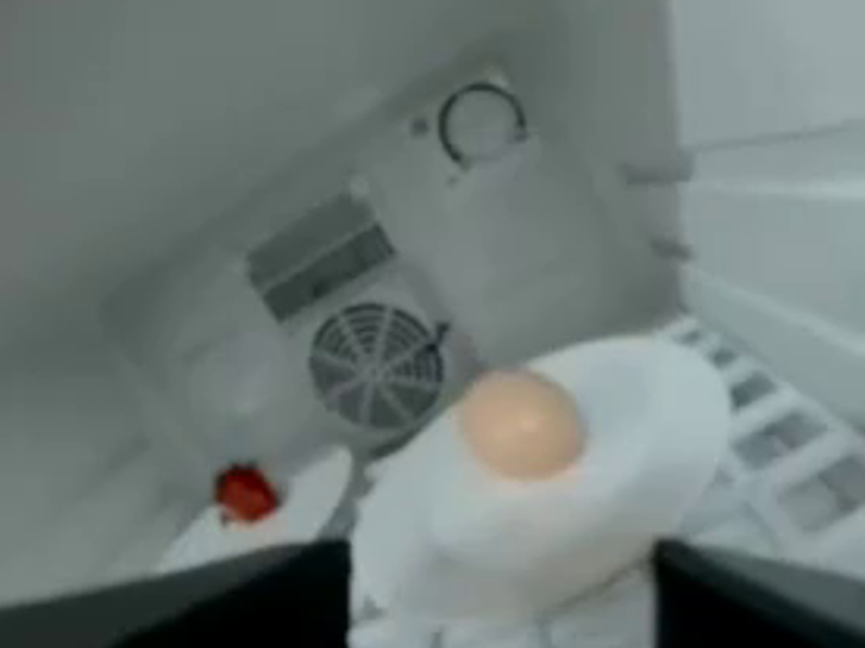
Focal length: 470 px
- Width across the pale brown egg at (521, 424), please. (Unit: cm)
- 4.2 cm
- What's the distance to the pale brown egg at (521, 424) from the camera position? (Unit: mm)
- 158 mm
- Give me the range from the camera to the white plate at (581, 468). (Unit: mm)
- 171 mm
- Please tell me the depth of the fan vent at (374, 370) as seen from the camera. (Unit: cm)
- 27.8 cm
